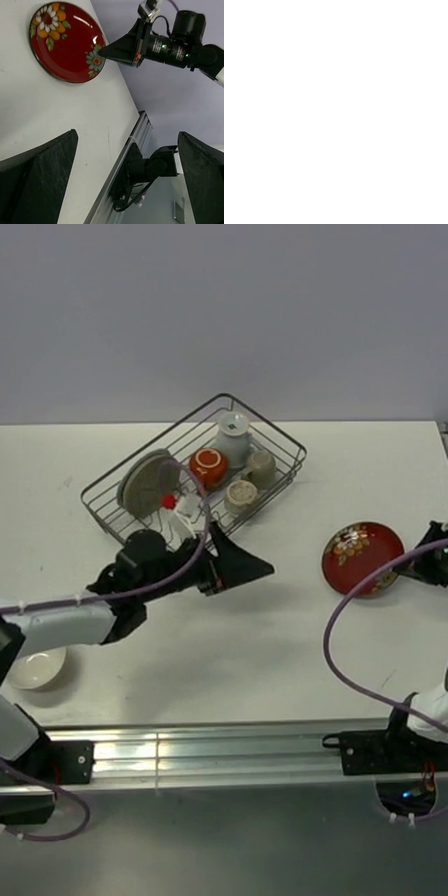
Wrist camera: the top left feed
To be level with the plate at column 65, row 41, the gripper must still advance 26.8 centimeters.
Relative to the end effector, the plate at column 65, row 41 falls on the left.
